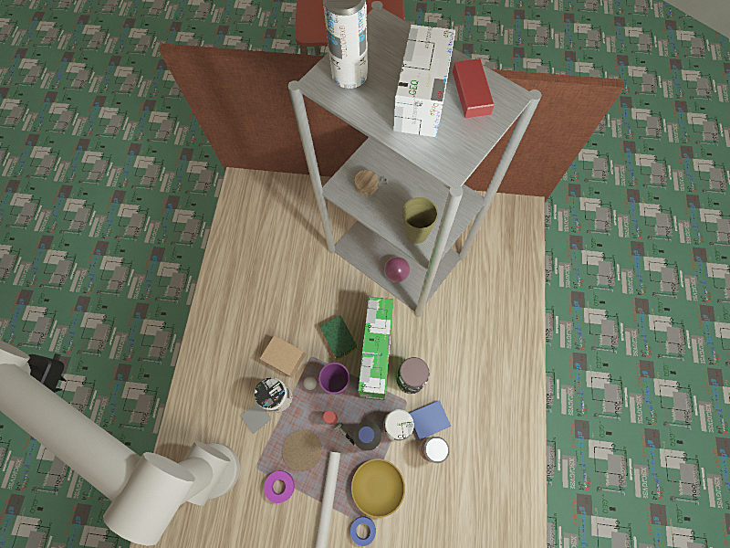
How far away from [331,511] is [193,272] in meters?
1.301

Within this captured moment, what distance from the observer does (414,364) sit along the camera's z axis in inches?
41.31

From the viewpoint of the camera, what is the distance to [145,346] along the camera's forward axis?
1936 mm

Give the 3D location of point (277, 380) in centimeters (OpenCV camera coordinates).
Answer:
(-19.7, 24.0, 107.1)

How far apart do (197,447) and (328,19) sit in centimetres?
84.7

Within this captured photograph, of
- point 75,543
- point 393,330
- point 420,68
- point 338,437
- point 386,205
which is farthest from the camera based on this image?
point 75,543

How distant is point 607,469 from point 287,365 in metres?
1.324

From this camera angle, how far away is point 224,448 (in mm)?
1092

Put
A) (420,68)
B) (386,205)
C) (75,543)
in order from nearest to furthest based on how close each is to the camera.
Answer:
(420,68), (386,205), (75,543)

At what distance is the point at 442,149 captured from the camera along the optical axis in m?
0.658

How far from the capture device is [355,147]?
1.220m

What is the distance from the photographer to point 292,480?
1079 mm

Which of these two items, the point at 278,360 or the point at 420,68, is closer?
the point at 420,68

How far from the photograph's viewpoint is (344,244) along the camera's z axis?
1.290 meters

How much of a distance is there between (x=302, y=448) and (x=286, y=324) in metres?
0.306

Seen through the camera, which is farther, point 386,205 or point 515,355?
point 515,355

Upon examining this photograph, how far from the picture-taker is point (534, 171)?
1222 mm

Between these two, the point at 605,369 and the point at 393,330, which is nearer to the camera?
the point at 393,330

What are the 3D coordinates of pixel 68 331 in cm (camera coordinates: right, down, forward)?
(-122.8, 24.0, 196.4)

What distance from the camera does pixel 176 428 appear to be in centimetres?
114.3

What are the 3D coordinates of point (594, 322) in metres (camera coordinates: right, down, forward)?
(0.932, 0.198, 1.925)

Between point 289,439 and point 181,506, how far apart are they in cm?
28.2

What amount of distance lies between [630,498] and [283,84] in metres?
1.795
